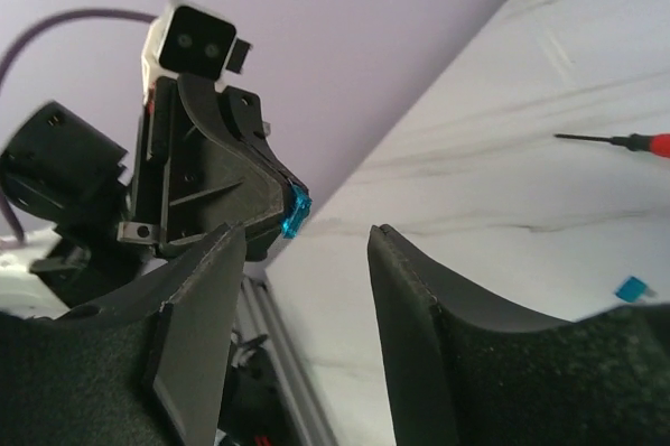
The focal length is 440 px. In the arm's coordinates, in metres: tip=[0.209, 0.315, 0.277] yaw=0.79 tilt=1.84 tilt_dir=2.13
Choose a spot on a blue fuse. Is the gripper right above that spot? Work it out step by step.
Blue fuse: at (298, 213)
Where the gripper would land: below the image
Offset right in the image ~ -0.003 m
Offset up in the image ~ 0.018 m
Image right, in the arm's axes = (cos(yaw), sin(yaw)) = (cos(0.79), sin(0.79)) = (0.704, 0.710)
Image up, in the arm's axes = (-sin(yaw), cos(yaw)) = (-0.710, 0.704)
Move = offset right * image right + offset up * image up = -0.003 * (0.704, 0.710) + 0.018 * (-0.710, 0.704) = (-0.015, 0.011) m
Target = tip + move = (0.209, 0.315) + (-0.015, 0.011) = (0.194, 0.326) m
Distance to move = sqrt((-0.015)**2 + 0.011**2) = 0.019 m
Lined up (within 0.02 m)? 0.019 < 0.02, so yes
